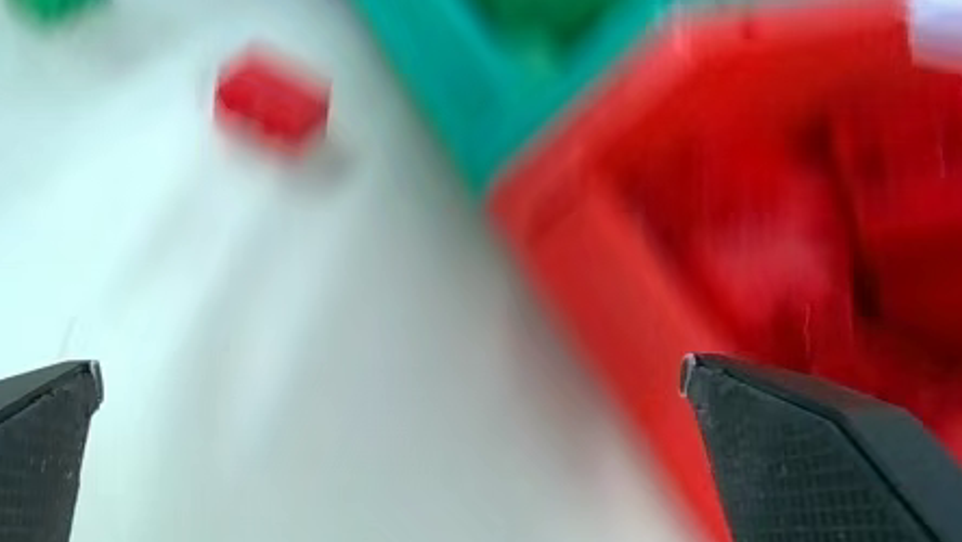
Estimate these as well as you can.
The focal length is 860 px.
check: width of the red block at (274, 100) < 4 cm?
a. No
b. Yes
b
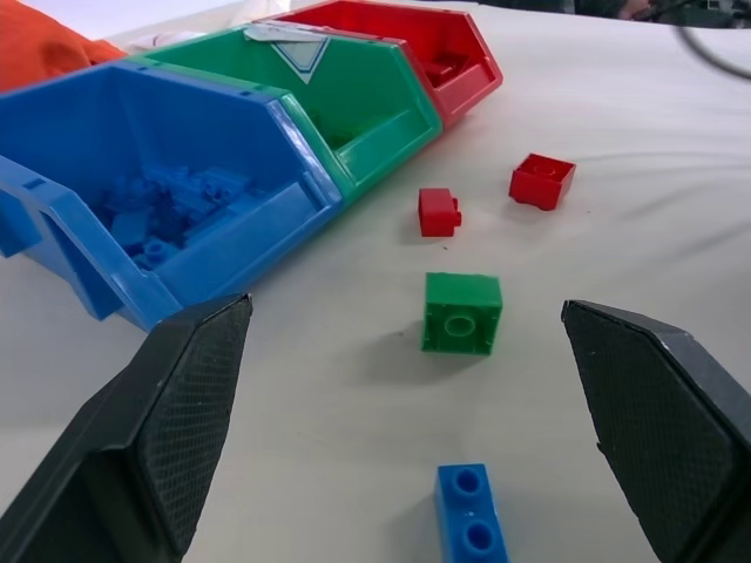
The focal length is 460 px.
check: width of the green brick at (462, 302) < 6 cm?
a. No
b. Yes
b
